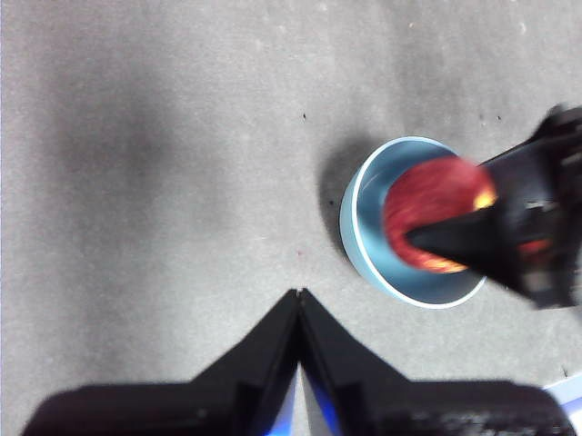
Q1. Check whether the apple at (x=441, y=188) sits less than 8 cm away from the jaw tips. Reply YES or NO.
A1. NO.

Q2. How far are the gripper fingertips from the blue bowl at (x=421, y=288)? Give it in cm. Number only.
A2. 19.1

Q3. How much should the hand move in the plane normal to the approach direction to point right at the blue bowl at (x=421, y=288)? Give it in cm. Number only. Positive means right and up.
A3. 8.6, -7.8

